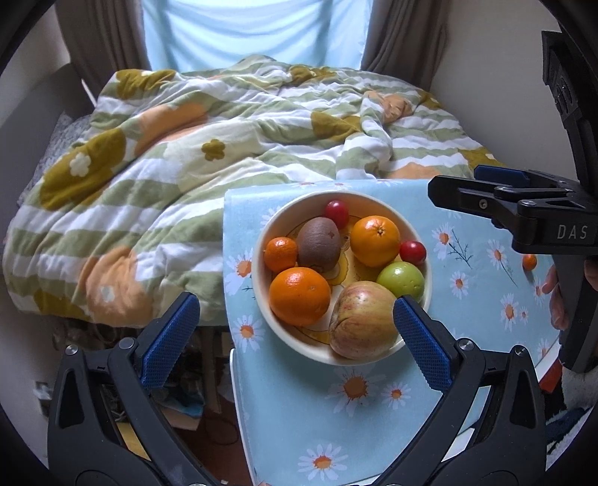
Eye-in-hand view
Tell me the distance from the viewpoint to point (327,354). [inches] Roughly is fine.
The depth is 7 in.
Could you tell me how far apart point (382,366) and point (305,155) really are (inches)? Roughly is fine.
The distance is about 22 in.
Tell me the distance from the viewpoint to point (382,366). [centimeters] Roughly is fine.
About 21 cm from the camera.
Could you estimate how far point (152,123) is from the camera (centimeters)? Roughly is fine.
The depth is 54 cm.
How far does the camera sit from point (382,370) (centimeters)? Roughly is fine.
The depth is 21 cm.
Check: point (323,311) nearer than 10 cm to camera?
Nope.
